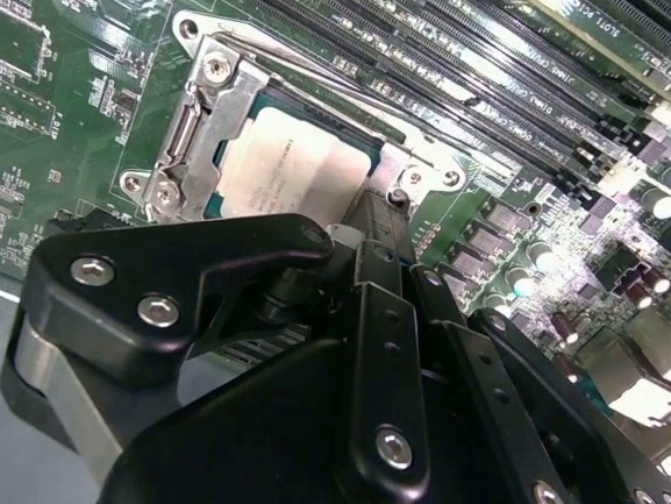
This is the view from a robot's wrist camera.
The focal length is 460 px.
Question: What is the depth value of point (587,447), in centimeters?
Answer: It's roughly 9 centimeters from the lens.

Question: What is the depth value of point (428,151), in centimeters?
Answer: It's roughly 15 centimeters from the lens.

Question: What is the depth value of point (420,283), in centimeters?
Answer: It's roughly 12 centimeters from the lens.

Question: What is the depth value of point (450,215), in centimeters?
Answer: It's roughly 16 centimeters from the lens.

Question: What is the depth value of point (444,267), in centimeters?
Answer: It's roughly 17 centimeters from the lens.

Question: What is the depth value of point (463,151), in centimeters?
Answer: It's roughly 15 centimeters from the lens.

